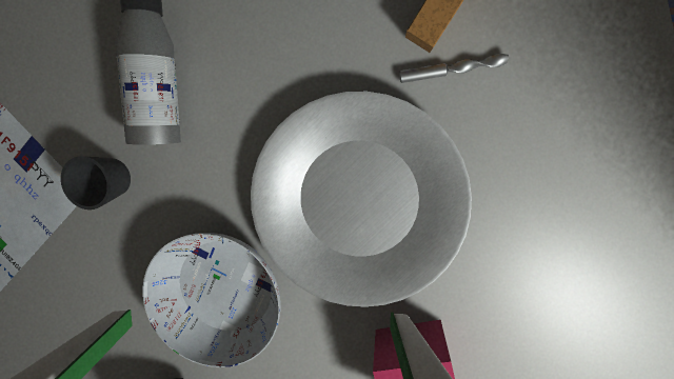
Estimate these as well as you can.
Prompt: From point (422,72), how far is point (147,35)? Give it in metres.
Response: 0.213

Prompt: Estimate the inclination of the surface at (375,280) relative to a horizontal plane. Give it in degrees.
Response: 27

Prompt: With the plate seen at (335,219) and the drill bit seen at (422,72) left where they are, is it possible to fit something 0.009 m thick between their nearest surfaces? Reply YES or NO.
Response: YES

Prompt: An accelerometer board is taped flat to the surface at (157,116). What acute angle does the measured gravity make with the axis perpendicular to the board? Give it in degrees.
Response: 44

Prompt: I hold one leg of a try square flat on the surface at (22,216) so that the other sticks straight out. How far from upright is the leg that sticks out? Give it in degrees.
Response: 0

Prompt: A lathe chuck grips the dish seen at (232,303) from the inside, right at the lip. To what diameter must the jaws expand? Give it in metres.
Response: 0.123

